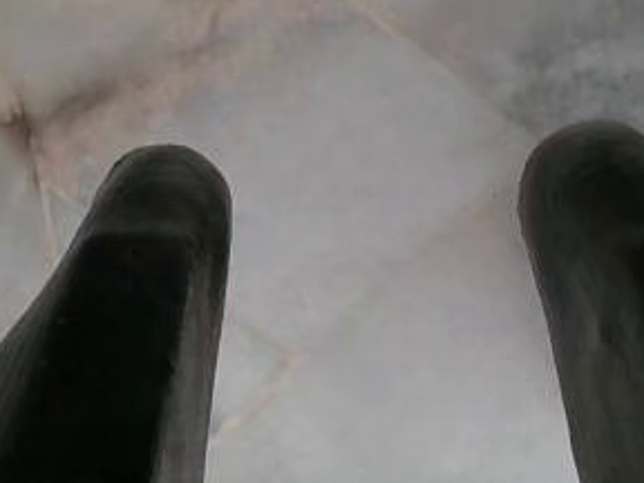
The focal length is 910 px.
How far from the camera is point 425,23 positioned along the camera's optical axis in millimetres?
634

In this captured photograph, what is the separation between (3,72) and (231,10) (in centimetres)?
17.9

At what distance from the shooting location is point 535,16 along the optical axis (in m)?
0.625

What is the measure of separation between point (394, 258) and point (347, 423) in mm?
127

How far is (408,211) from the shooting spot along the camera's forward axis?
656 millimetres

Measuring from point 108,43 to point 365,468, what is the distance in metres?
0.364

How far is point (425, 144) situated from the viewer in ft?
2.122

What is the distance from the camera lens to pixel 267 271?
0.673 metres

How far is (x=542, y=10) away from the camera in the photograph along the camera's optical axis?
624 mm

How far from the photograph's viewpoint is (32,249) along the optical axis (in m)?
0.689

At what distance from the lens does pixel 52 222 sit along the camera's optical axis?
68.4 cm

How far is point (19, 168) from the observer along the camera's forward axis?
68.0 cm

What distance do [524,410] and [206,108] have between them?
0.315m

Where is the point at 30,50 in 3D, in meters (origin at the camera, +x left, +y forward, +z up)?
(0.217, 0.665, 0.142)

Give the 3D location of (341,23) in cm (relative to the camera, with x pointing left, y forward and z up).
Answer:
(-1.3, 64.0, 15.6)

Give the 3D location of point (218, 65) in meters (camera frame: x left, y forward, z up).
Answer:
(0.076, 0.654, 0.128)
